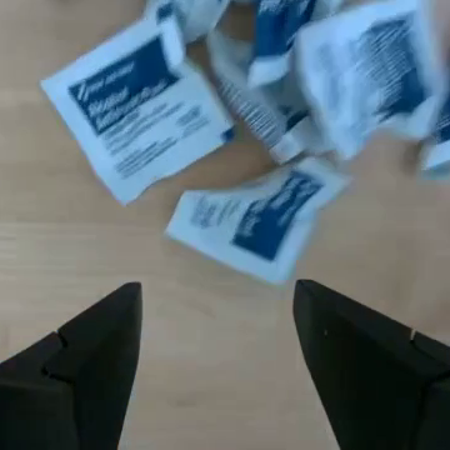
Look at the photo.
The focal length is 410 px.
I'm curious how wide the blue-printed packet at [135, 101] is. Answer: It measures about 0.05 m.
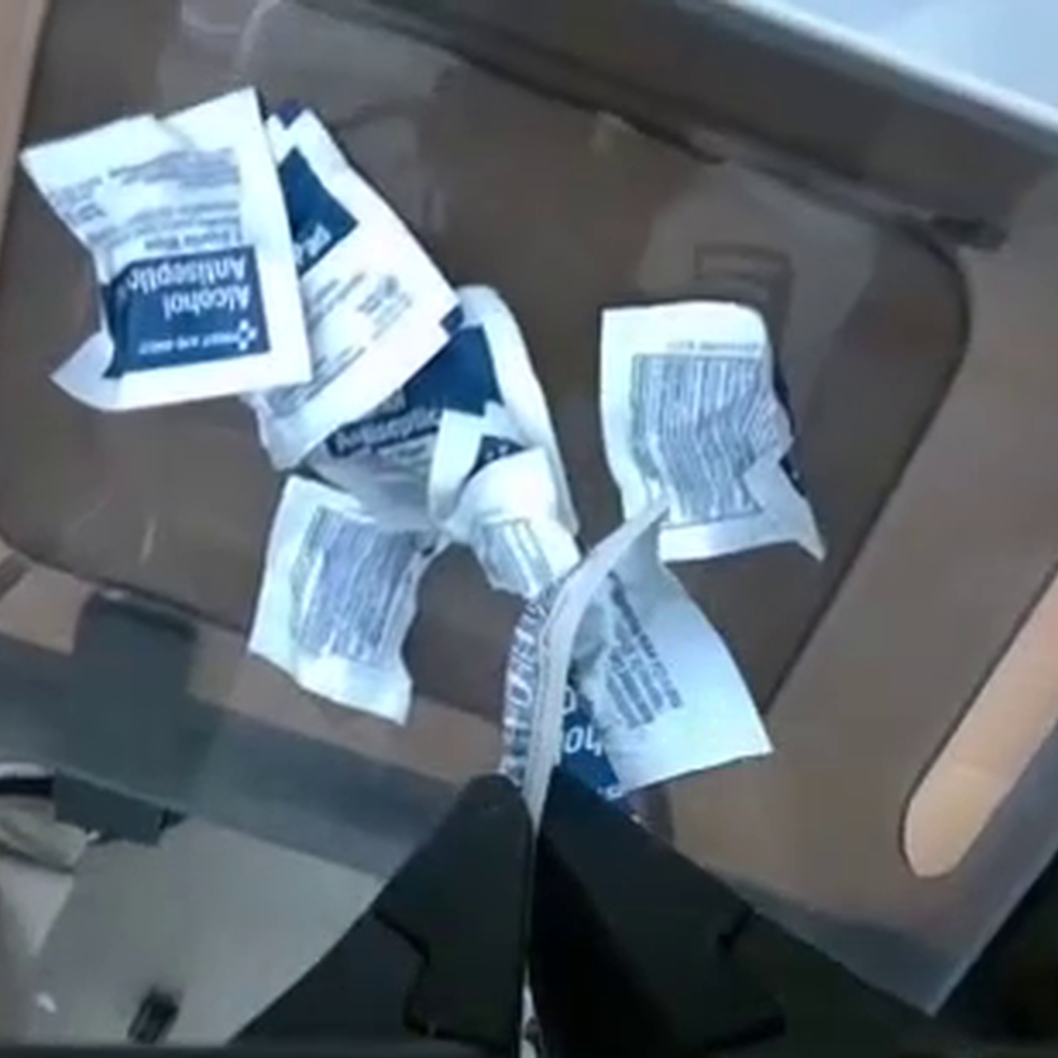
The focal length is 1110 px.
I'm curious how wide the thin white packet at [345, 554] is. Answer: It measures about 0.03 m.
